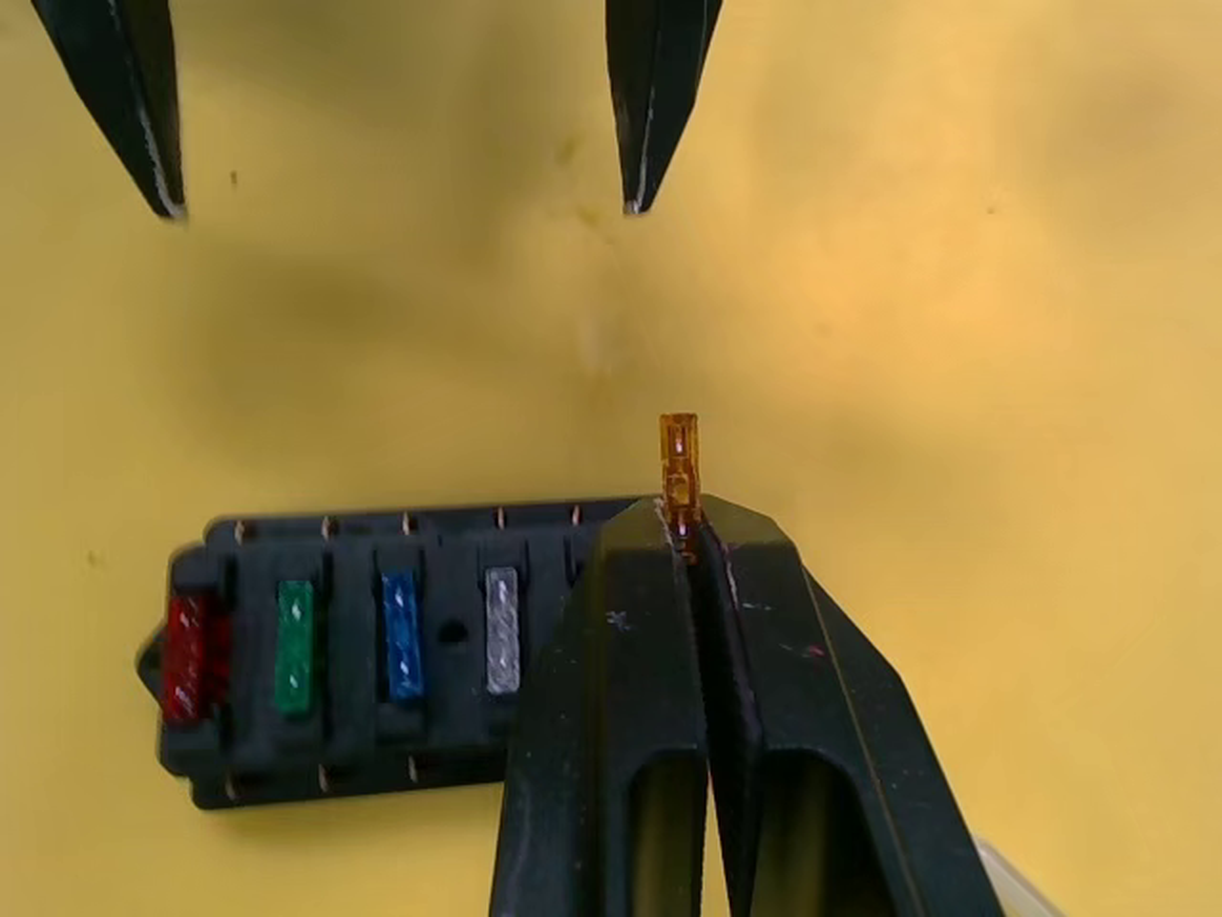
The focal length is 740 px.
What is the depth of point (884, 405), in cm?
16.5
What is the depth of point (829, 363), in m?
0.166
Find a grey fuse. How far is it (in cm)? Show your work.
Pixel: (503, 577)
Edges: (500, 568), (504, 694)
Apparent size = √((504 - 500)² + (694 - 568)²) = 126 px
Physical size ≈ 2.0 cm
Depth = focal length × physical size / apparent size = 740 × 2.0 / 126 = 11.7 cm
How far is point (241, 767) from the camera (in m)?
0.114
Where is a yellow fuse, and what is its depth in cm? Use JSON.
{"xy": [680, 438], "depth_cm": 9.5}
